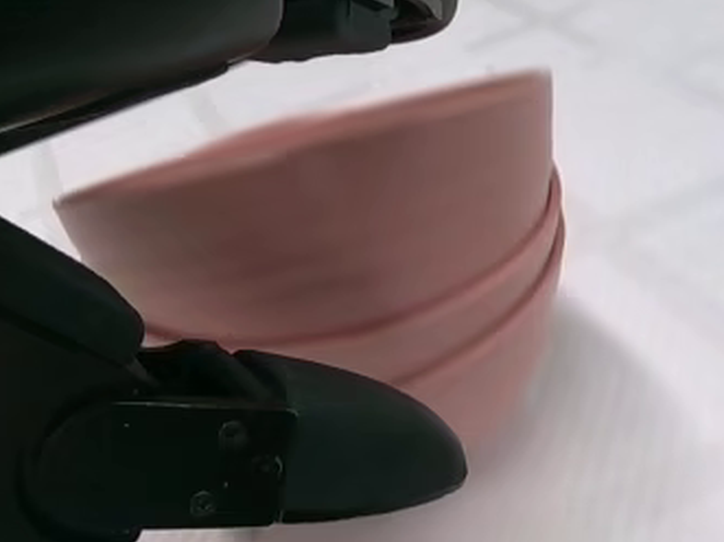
What is the depth value of pixel x=477, y=285? Use mm. Digits only.

182

Compute the depth of pixel x=646, y=477 in camera coordinates. Use mm. Digits only.

220

Determine whether pixel x=414, y=519 is located at a distance greater than 100 millimeters from the camera. Answer yes or no.

Yes

Is pixel x=182, y=254 more in the foreground than pixel x=692, y=49? Answer yes or no.

Yes

Could you tell me how far apart pixel x=692, y=49 and pixel x=414, y=519 really are? Use mm. Digits only.

291

